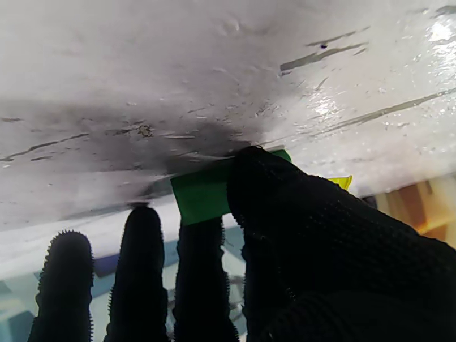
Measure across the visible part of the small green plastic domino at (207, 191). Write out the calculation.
Physical size ≈ 1.6 cm
Edge pixels: (201, 170), (215, 217)
Size in pixels = √((215 − 201)² + (217 − 170)²) = 49 px
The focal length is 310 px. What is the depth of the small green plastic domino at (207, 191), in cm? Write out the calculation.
Distance from the camera = focal length × physical size ÷ size in pixels = 310 × 1.6 ÷ 49 = 10.1 cm
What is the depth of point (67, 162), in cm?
7.8
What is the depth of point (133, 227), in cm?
11.1
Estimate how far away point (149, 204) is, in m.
0.13
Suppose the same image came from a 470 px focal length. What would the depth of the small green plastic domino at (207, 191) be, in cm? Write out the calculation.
Distance from the camera = focal length × physical size ÷ size in pixels = 470 × 1.6 ÷ 49 = 15.3 cm
